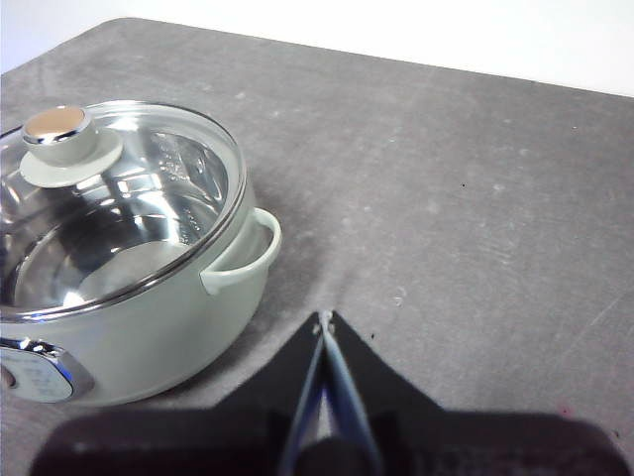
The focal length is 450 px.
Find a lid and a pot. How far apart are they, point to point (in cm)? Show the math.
Lid: at (108, 218), depth ~ 44.4 cm
Pot: at (149, 318), depth ~ 29.1 cm
Gap in the image plane ~ 12.3 cm
Depth gap = 44.4 - 29.1 = 15.3 cm
Distance = sqrt(gap in the image plane**2 + depth gap**2) = sqrt(12.3**2 + 15.3**2) = 19.6 cm
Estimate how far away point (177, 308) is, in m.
0.301
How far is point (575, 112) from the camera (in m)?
0.625
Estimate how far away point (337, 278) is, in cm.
44.3
